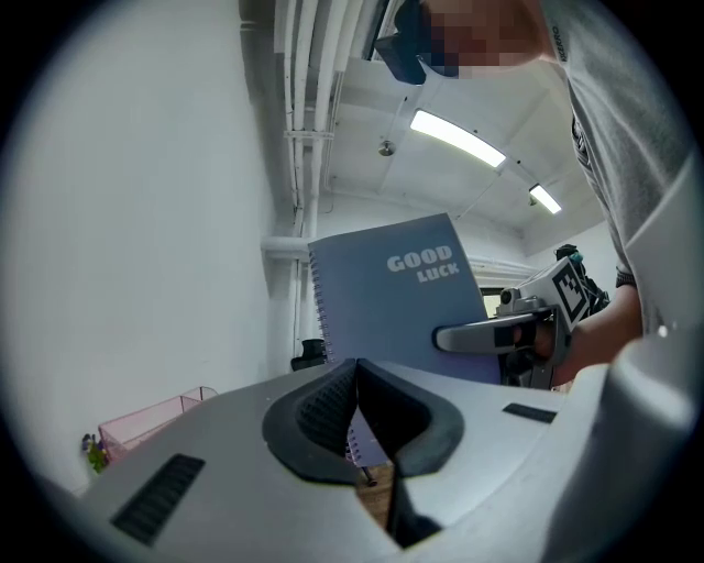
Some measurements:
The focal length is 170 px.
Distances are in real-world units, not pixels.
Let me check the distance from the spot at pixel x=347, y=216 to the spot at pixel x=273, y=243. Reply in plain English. In the real scene, the spot at pixel x=347, y=216 and the spot at pixel x=273, y=243 are separated by 3 feet, point to point.
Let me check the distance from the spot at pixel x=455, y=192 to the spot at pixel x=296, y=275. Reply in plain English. In the real scene, the spot at pixel x=455, y=192 and the spot at pixel x=296, y=275 are separated by 9 feet, point to point.
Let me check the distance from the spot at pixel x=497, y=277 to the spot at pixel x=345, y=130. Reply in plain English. In the real scene, the spot at pixel x=497, y=277 and the spot at pixel x=345, y=130 are separated by 11 feet, point to point.
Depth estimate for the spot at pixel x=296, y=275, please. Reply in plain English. The spot at pixel x=296, y=275 has a depth from the camera of 5 feet.
